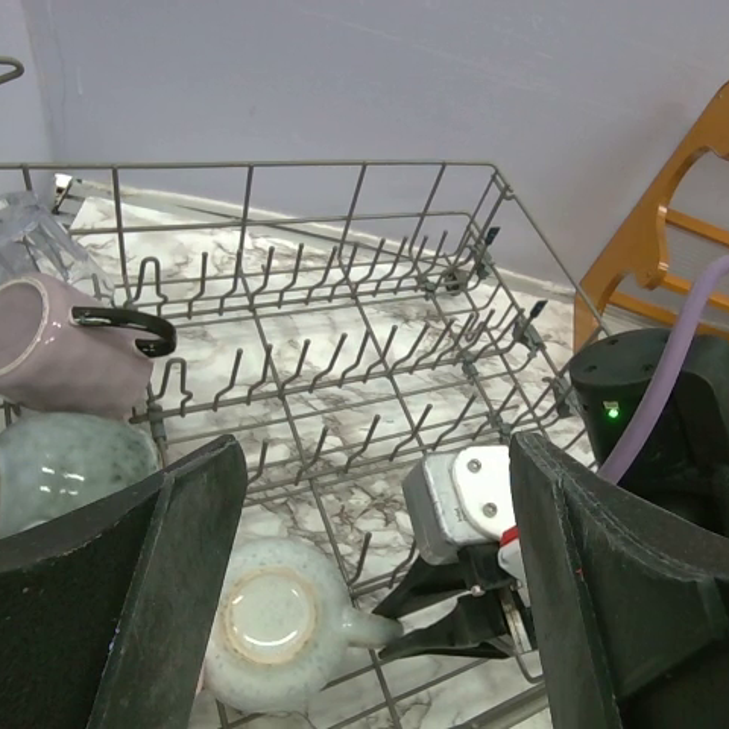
**Suppose another picture is butted against this photo's left edge. Is the speckled grey mug near (53, 462) nearer that shared border than the opposite edge?
1. no
2. yes**
2

**After turning the printed photo 360 degrees, which side of the white mug near (286, 623) is the speckled grey mug near (53, 462) on, left or right?
1. right
2. left**
2

**Poking the handle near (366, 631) so it drifts away from the pink mug near (43, 348): right or left side, as the camera sees it?
1. right
2. left**
2

**If the handle's image x-coordinate (increasing rightward) were mistakenly reported using the pink mug near (43, 348)'s, would the value be too large or too small?
1. too small
2. too large**
1

